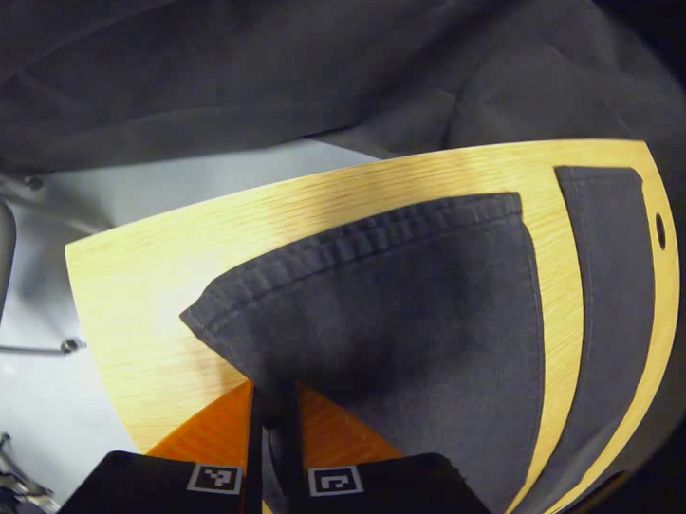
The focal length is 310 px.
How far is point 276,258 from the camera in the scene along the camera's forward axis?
0.150m

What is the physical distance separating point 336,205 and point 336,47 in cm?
52.6

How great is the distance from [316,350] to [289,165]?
944mm

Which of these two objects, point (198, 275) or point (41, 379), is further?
point (41, 379)

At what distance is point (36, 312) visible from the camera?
779mm

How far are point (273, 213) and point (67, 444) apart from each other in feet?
5.664

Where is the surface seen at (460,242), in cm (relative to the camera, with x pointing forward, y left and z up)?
(17.6, -7.2, 1.0)

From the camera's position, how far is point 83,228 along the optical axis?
0.829 metres

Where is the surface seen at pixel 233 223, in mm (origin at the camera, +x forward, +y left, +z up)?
(159, 60, 21)

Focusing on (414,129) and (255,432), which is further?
(414,129)

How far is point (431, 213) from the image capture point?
0.171 m

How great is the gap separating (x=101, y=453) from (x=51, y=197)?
4.655ft

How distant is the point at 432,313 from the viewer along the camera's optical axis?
0.165m

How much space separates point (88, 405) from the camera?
78.7 cm

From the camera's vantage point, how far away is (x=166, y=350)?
0.462 ft

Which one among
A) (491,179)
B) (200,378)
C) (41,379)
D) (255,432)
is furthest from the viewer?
(41,379)

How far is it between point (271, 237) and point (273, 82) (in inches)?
23.44

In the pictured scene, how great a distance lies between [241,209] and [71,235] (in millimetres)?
1236

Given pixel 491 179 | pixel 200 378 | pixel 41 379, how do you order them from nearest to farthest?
pixel 200 378, pixel 491 179, pixel 41 379

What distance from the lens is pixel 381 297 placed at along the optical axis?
16.0cm

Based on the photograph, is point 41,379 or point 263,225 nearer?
point 263,225

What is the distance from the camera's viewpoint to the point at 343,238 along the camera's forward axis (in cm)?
15.8

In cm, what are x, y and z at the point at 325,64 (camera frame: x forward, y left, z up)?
(52.0, 1.0, 45.9)
